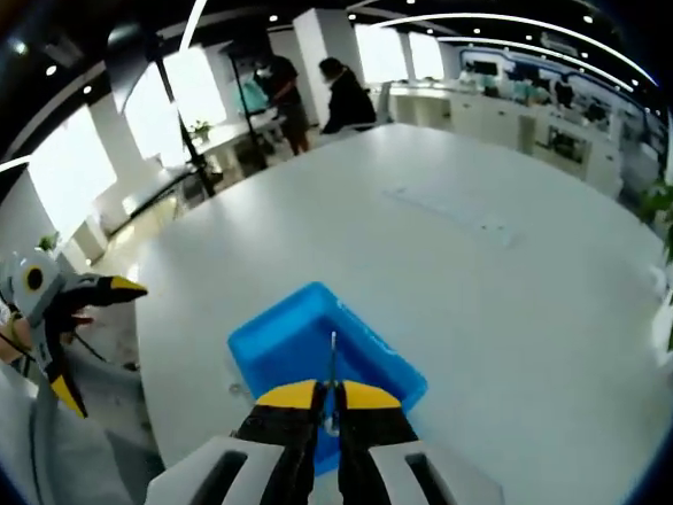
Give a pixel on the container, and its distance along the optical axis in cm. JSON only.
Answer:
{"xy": [289, 348], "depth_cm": 26.8}

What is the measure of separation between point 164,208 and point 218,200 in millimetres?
2932

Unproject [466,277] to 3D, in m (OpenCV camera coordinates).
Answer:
(0.183, 0.033, 0.306)

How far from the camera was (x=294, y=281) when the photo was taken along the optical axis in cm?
35.6

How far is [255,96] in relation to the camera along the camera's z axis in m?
1.493

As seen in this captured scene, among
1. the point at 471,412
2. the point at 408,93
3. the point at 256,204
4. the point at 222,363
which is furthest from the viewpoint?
the point at 408,93

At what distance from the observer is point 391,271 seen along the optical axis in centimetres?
34.0

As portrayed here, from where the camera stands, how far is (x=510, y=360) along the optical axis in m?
0.203

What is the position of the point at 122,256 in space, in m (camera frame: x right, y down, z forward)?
(-2.575, 0.016, 2.094)

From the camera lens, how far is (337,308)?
25.4 cm

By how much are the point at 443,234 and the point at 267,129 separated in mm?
1997

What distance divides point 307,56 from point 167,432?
4.281 m

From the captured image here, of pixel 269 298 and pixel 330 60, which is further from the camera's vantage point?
pixel 330 60

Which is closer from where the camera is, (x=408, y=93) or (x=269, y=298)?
(x=269, y=298)

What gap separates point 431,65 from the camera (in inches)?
147.91

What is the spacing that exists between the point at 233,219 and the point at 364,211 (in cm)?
31.2

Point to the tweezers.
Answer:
(333, 356)

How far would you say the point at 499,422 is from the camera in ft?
0.515

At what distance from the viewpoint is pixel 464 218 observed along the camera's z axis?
40.5 centimetres
